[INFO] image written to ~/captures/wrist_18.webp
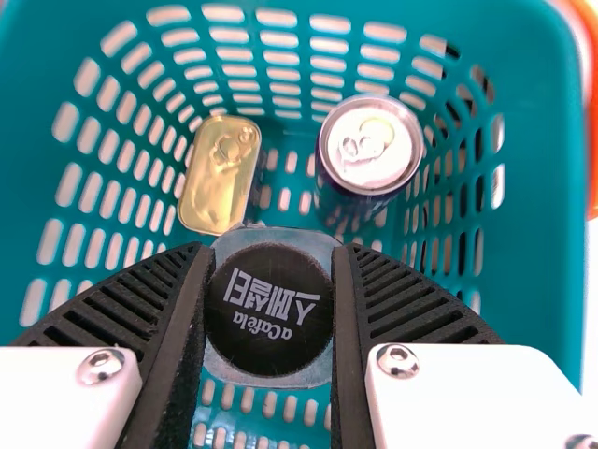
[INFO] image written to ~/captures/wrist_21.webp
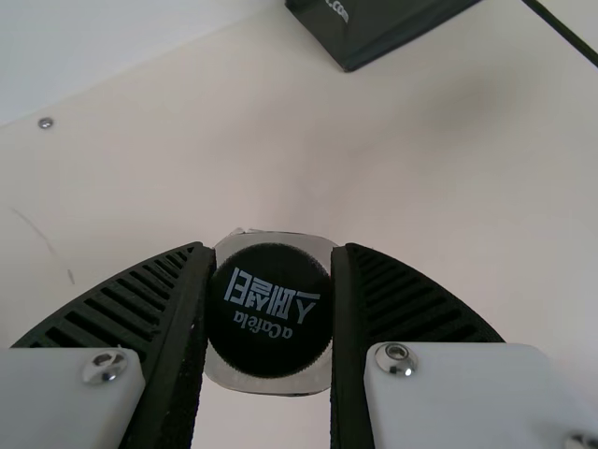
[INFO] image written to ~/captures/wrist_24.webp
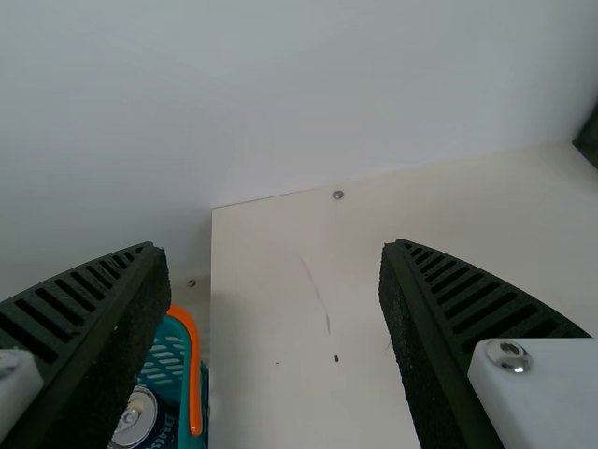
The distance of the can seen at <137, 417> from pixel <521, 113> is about 527 mm.
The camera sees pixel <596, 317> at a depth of 343 mm.
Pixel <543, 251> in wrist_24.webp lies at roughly 389 mm from the camera.
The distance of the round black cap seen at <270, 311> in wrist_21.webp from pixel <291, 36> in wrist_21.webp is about 420 mm.
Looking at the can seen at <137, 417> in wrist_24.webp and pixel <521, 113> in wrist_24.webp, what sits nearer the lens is the can seen at <137, 417> in wrist_24.webp.
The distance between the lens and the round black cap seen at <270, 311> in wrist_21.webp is 104 mm.
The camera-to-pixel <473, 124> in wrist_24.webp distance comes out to 435 mm.
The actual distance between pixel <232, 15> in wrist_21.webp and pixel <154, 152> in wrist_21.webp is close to 195 mm.
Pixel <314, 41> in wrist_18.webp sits 241 mm from the camera.
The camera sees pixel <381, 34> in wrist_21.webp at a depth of 412 mm.
